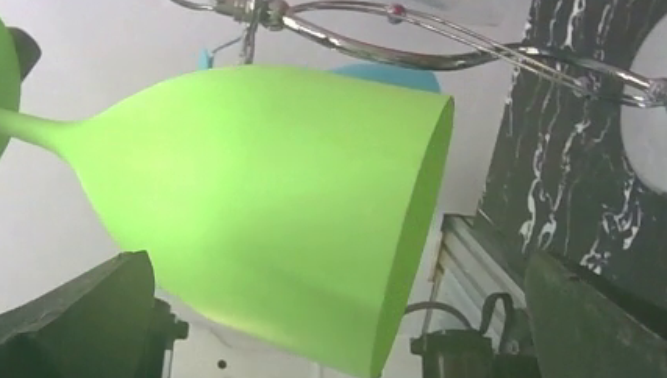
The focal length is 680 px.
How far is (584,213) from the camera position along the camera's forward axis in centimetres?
59.6

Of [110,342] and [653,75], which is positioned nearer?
[110,342]

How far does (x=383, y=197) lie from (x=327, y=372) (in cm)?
41.1

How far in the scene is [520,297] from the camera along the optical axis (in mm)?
690

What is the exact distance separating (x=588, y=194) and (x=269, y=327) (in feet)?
1.58

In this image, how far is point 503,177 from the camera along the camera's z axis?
29.78 inches

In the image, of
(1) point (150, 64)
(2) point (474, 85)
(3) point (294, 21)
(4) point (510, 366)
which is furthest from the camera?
(2) point (474, 85)

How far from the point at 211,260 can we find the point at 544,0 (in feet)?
2.09

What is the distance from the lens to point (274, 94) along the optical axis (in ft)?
0.58

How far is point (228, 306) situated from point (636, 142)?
422 mm

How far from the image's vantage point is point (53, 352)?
101 mm

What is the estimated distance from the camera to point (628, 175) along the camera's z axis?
0.54 m

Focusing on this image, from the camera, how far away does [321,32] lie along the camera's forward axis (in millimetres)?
389

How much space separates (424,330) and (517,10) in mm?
435

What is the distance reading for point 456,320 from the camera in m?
0.83

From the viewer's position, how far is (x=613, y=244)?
551 mm

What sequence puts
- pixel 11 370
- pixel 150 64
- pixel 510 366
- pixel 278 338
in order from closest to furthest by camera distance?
pixel 11 370 < pixel 278 338 < pixel 510 366 < pixel 150 64

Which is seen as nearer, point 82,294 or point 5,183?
point 82,294

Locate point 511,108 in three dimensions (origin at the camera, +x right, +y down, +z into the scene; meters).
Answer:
(0.201, -0.091, 0.759)

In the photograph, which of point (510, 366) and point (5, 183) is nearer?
point (510, 366)

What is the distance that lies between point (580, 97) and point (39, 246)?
2.054 ft

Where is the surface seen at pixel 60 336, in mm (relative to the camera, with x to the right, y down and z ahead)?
(-41, 22, 103)

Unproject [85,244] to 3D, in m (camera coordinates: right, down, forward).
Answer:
(-0.297, 0.066, 0.817)
